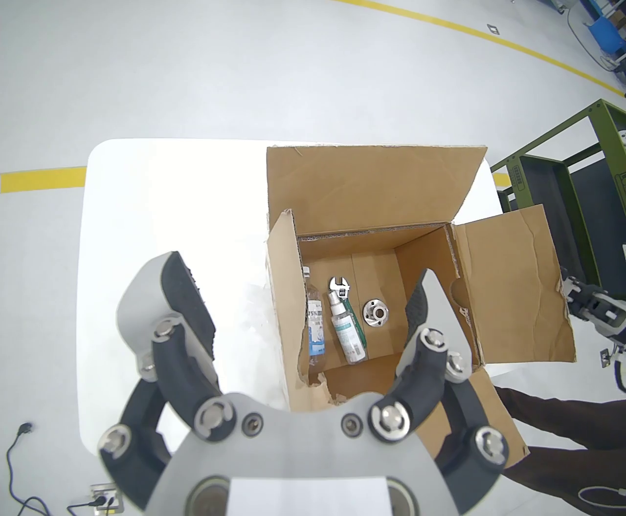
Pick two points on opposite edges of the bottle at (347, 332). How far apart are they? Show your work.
Actual size ≈ 14.2 cm
Edge pixels: (331, 291), (359, 361)
Size in the image = √((359 − 331)² + (361 − 291)²) = 75 px
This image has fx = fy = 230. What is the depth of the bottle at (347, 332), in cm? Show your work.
Distance from the camera = focal length × actual size ÷ size in the image = 230 × 14.2 ÷ 75 = 43.5 cm
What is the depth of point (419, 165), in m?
0.290
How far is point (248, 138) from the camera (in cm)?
121.2
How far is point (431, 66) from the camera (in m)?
1.643
